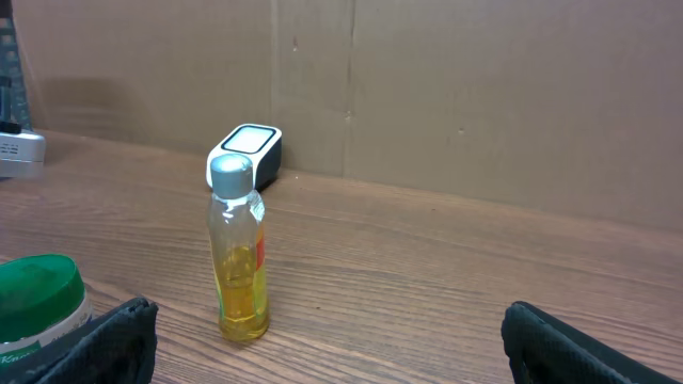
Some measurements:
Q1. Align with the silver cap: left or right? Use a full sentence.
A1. To reach the silver cap, the hand has to go left.

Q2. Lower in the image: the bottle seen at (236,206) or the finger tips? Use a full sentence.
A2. The finger tips are lower in the image.

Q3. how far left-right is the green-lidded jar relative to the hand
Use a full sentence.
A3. Laterally, the green-lidded jar lies away from the gripper tips by 0.195 m to the left.

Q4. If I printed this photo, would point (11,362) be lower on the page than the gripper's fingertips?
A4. Yes.

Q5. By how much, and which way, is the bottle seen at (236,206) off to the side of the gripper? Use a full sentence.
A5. Lining my fingers up with the bottle seen at (236,206) takes a sideways move of 0.078 m to the left.

